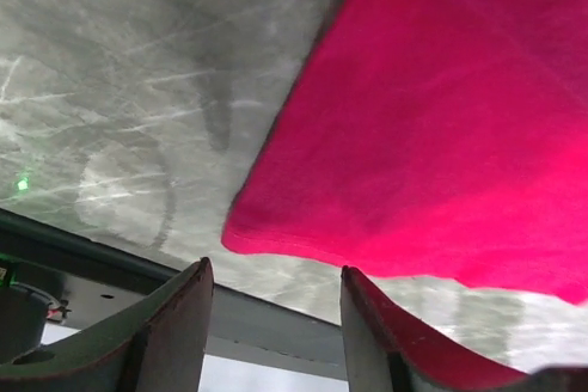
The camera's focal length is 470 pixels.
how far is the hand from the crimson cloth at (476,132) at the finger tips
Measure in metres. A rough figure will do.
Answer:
0.07
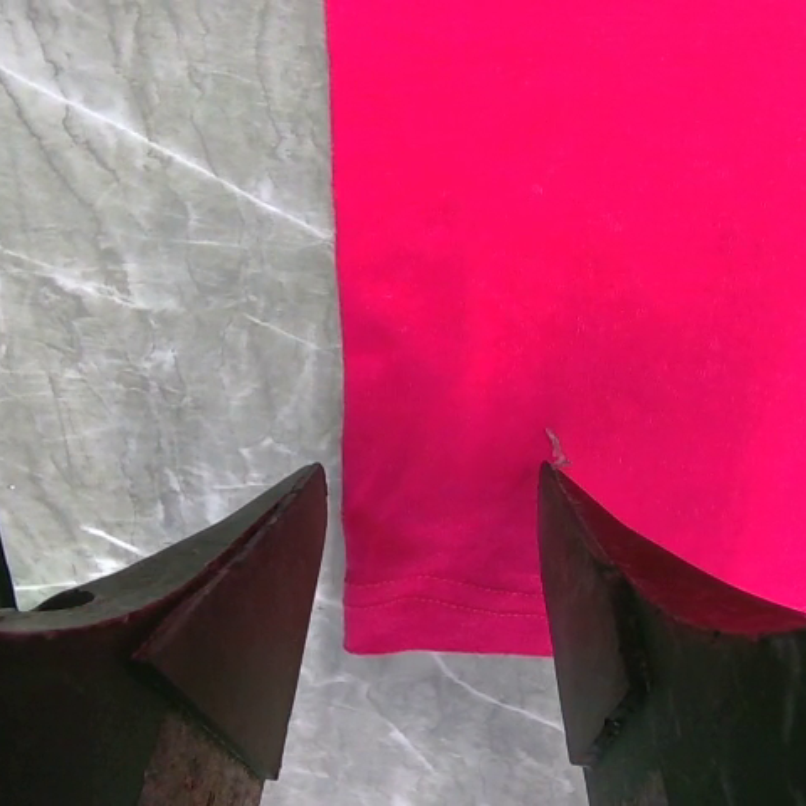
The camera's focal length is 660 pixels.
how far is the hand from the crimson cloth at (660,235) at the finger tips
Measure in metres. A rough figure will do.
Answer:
0.07
